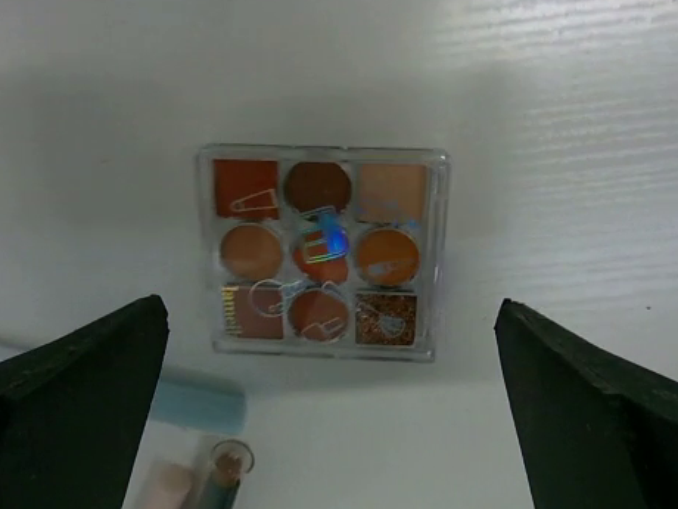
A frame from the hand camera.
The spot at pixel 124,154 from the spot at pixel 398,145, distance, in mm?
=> 80
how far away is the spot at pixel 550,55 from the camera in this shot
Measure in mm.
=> 148
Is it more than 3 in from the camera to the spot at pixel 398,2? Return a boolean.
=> true
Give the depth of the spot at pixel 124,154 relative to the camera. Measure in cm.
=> 16.9
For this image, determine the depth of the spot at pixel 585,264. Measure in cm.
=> 17.1
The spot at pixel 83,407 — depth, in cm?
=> 10.8
